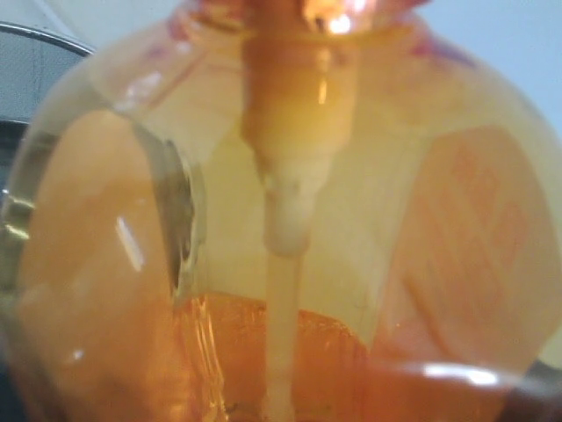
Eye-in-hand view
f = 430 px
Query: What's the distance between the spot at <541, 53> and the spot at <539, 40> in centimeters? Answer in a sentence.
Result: From the spot at <541, 53> to the spot at <539, 40> it is 1 centimeter.
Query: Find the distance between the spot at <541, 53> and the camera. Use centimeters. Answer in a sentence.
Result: Relative to the camera, the spot at <541, 53> sits at a depth of 35 centimeters.
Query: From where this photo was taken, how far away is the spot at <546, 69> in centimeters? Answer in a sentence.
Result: In camera coordinates, the spot at <546, 69> has a depth of 35 centimeters.
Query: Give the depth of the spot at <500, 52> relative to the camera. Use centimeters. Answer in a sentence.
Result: By my estimate, the spot at <500, 52> is 37 centimeters from the camera.
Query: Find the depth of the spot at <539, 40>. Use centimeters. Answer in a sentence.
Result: The camera depth at the spot at <539, 40> is 35 centimeters.
